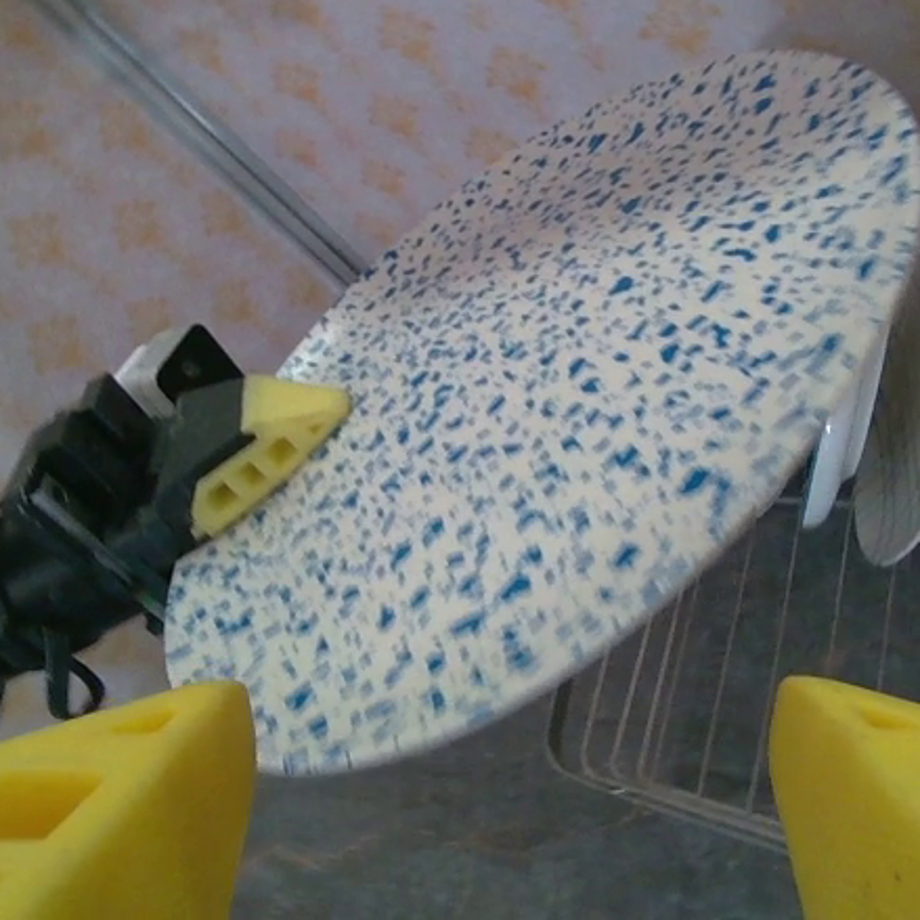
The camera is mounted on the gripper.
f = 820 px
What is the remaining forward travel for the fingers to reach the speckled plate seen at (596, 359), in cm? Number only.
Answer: 12.3
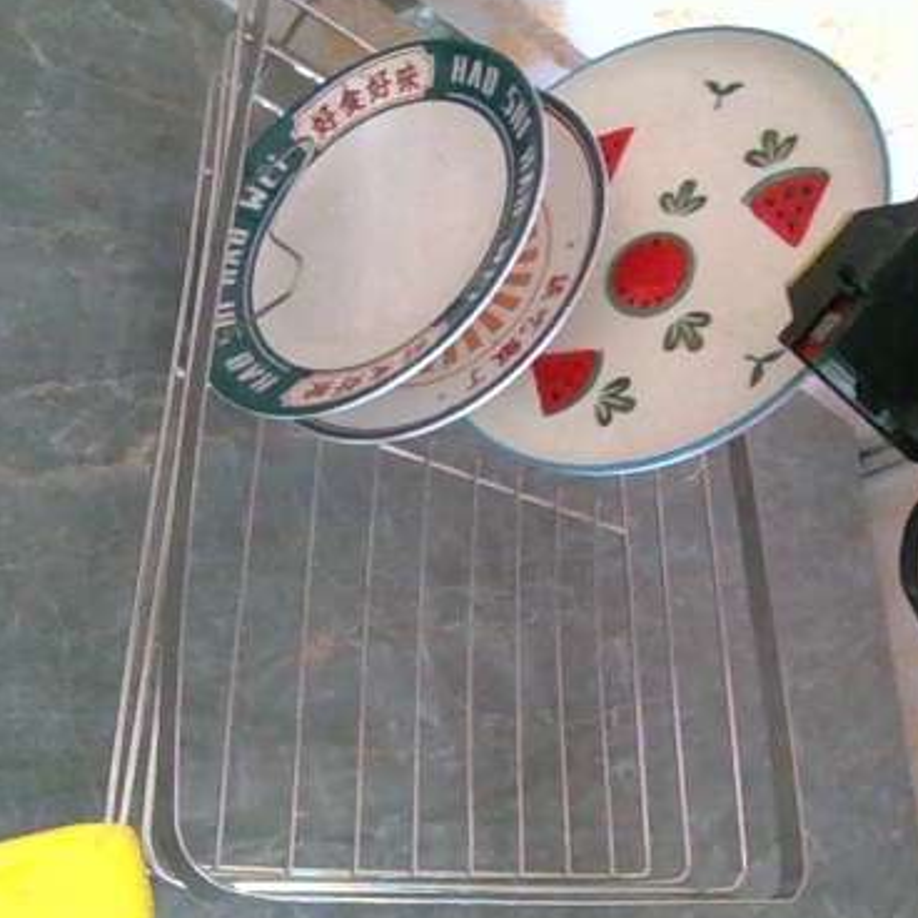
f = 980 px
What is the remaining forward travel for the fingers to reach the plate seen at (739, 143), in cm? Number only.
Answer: 36.2
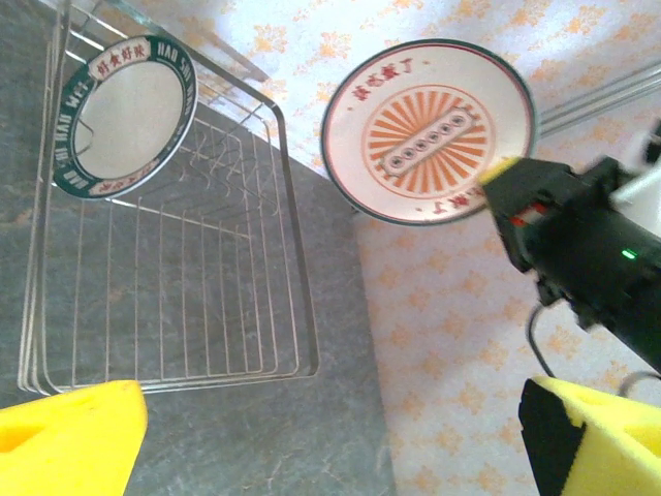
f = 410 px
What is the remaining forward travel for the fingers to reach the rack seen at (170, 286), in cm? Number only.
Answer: 35.4
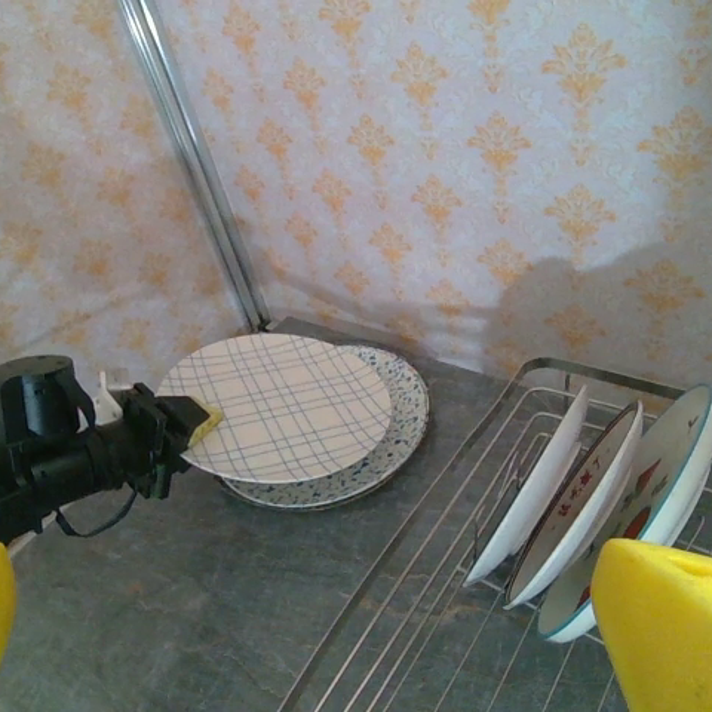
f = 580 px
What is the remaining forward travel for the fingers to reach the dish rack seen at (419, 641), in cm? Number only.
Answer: 25.4
